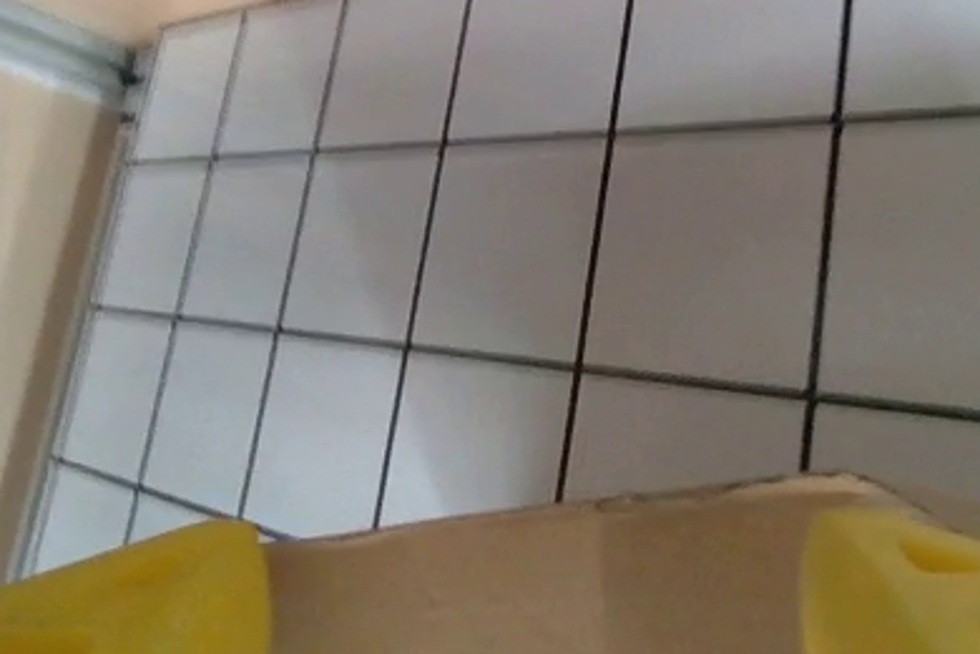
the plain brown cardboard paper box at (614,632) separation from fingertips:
12.2 cm
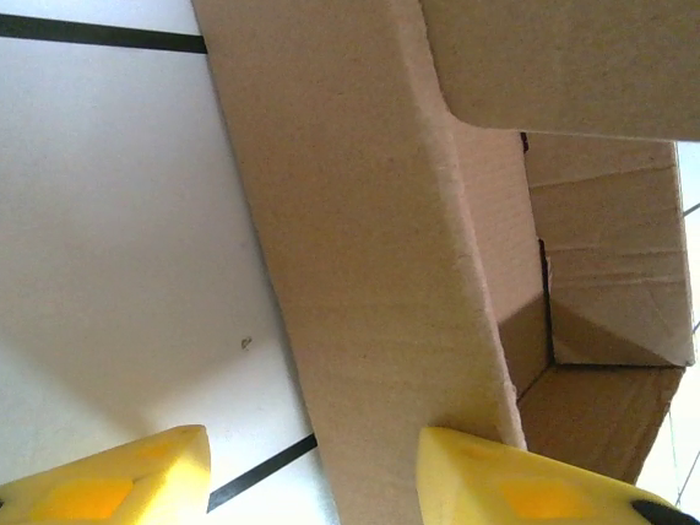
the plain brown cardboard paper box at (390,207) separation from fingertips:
4.8 cm
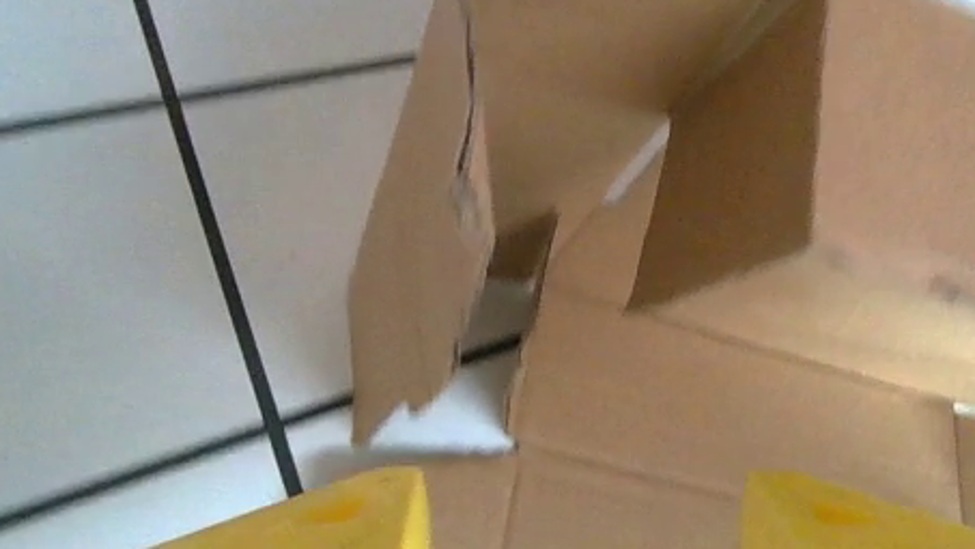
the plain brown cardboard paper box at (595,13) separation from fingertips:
8.0 cm
